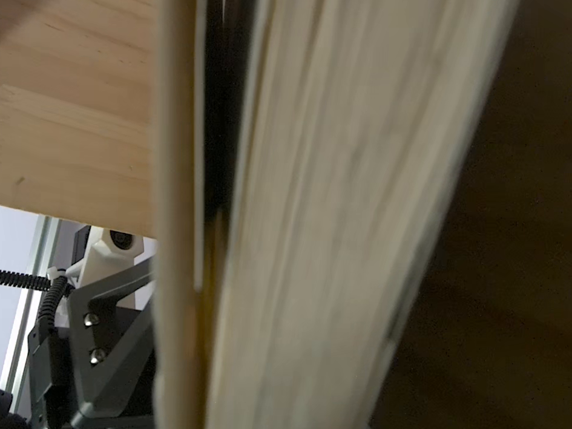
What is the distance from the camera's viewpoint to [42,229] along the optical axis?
1.863 feet

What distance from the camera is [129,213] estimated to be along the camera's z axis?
0.235 meters

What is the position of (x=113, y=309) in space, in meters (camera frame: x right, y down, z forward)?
(-0.098, 0.050, 0.225)

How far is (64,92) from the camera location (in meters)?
0.214

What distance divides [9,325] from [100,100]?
1.792ft

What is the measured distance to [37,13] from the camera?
20.4cm

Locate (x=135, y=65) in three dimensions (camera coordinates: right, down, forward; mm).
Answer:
(-89, -82, 226)

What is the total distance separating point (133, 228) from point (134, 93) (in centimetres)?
7.5

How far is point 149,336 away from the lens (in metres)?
0.197

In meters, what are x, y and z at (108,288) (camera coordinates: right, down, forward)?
(-0.098, 0.038, 0.217)

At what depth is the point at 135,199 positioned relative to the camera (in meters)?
0.236

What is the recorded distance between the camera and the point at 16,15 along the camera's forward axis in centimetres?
20.1

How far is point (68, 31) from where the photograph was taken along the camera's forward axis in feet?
0.691

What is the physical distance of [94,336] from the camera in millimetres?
207

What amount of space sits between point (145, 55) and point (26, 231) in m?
0.484

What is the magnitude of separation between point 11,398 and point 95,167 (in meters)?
0.153
